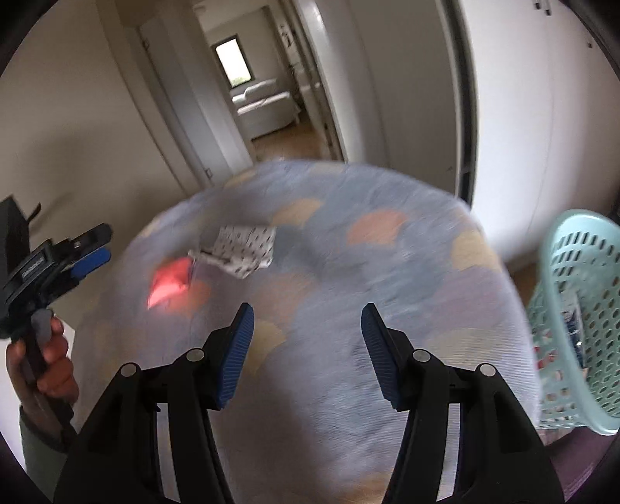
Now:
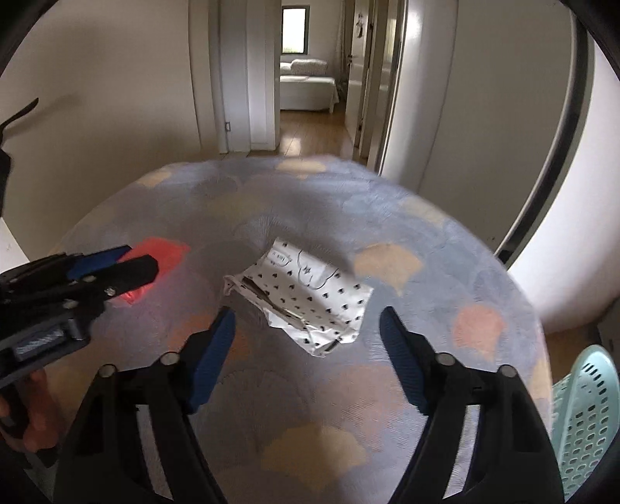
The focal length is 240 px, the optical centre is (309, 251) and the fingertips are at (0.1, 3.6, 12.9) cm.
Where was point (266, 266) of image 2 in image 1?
[218, 243]
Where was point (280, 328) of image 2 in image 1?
[226, 272]
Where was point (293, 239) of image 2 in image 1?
[235, 223]
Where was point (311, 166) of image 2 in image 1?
[247, 175]
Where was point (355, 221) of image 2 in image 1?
[274, 197]
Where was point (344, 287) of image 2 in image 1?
[258, 234]
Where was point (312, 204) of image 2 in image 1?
[247, 198]
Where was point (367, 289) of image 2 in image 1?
[271, 229]
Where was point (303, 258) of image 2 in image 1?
[235, 229]
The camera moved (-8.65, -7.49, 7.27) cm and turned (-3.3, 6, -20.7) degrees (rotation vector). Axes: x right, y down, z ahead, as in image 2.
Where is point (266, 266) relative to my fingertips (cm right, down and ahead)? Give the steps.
Same point in image 1: (218, 243)
Lens distortion: small
With the camera's turn undone = (218, 243) rotated by (3.3, -6, 20.7) degrees = (200, 191)
Shift in y = 191 - 266 = -75 px
Pixels from centre = 191 - 251 = -60 px
Depth = (focal length * move down - pixels from centre * move ahead) / shift = (240 * (-7.49) - (-60) * 7.27) / (-75) = (-1797.6 - (-436.2)) / (-75) = -1361.4 / (-75) = 18.2 cm
Right of the camera = (x - centre x) * depth / focal length = (266 - 309) * 18.2 / 240 = -3.3 cm
Down from the camera = (y - centre y) * depth / focal length = (266 - 251) * 18.2 / 240 = 1.1 cm
Offset = (right, down, depth) - fingertips = (-3.3, 1.1, 18.2) - (0.1, 3.6, 12.9) = (-3.4, -2.5, 5.3) cm
Between the fingers? no
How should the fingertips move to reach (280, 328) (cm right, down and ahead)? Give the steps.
Same point in image 1: (226, 272)
Lens distortion: small
With the camera's turn undone = (226, 272) rotated by (3.3, -6, 20.7) degrees = (198, 222)
Shift in y = 222 - 328 = -106 px
Pixels from centre = 222 - 251 = -29 px
Depth = (focal length * move down - pixels from centre * move ahead) / shift = (240 * (-7.49) - (-29) * 7.27) / (-106) = (-1797.6 - (-210.83)) / (-106) = -1586.77 / (-106) = 15.0 cm
Right of the camera ~ -1.9 cm
Down from the camera ~ 5.1 cm
Offset = (right, down, depth) - fingertips = (-1.9, 5.1, 15.0) - (0.1, 3.6, 12.9) = (-2.0, 1.5, 2.1) cm
Between the fingers? no
